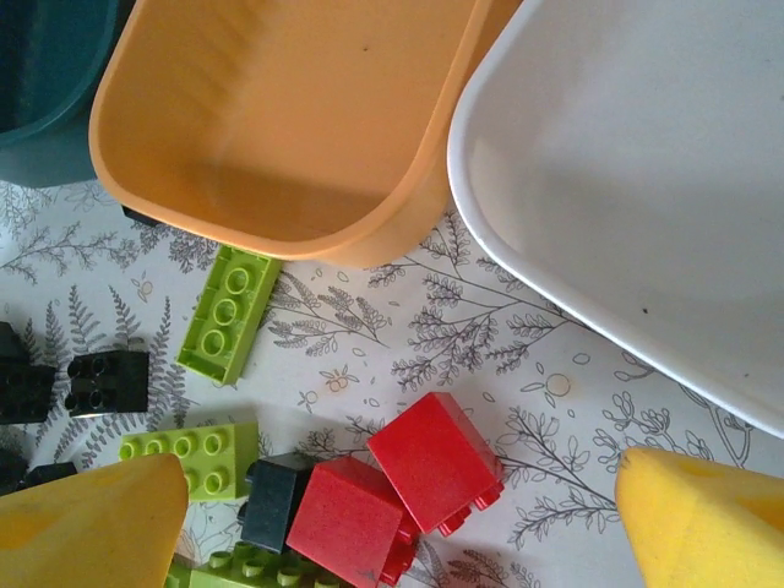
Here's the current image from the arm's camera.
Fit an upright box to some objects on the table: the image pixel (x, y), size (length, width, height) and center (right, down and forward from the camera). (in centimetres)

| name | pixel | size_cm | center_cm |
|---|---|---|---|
| black toy block | [107, 382] | [3.2, 3.1, 2.4] | [-14.4, 4.6, 24.5] |

